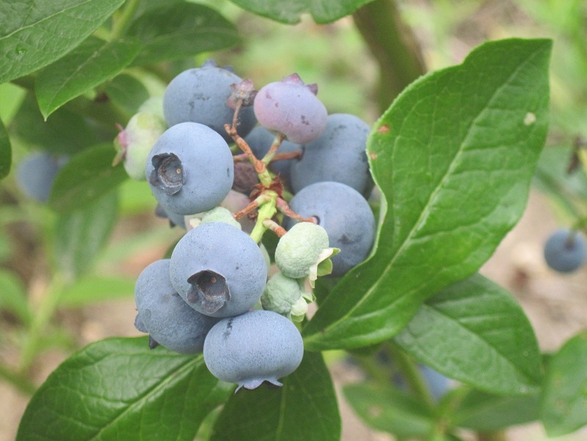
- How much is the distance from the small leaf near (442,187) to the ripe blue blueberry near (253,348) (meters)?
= 0.050
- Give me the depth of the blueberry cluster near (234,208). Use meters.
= 0.161
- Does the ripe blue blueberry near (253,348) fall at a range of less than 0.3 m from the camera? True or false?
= true
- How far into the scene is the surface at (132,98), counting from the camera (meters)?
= 0.196
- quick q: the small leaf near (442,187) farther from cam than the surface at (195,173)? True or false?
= true
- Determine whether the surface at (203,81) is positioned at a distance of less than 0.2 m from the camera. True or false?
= true
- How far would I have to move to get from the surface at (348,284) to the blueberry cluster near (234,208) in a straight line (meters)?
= 0.024
